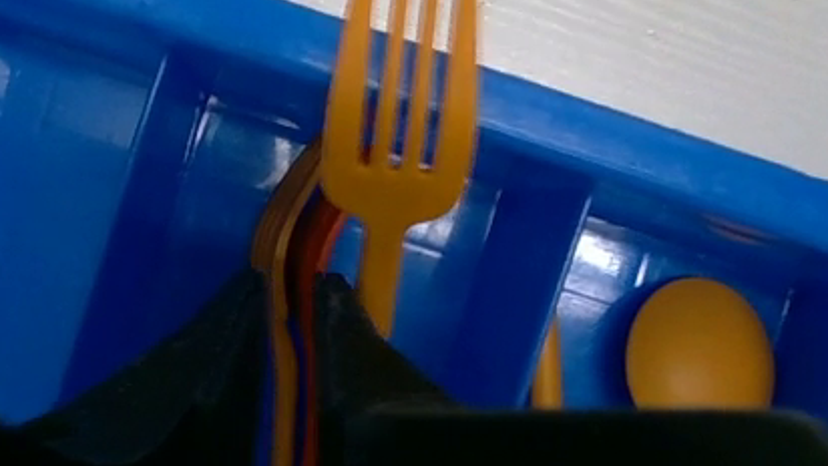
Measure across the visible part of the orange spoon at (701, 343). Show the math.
Physical size ≈ 3.6 cm
Edges: (626, 343), (768, 343)
Apparent size = 768 − 626 = 142 px
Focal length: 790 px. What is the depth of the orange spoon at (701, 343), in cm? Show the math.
Depth = focal length × physical size / apparent size = 790 × 3.6 / 142 = 20.0 cm
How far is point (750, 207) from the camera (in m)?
0.123
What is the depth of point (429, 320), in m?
0.202
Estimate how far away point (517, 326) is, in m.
0.161
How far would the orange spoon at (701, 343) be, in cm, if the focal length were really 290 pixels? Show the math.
Depth = focal length × physical size / apparent size = 290 × 3.6 / 142 = 7.4 cm
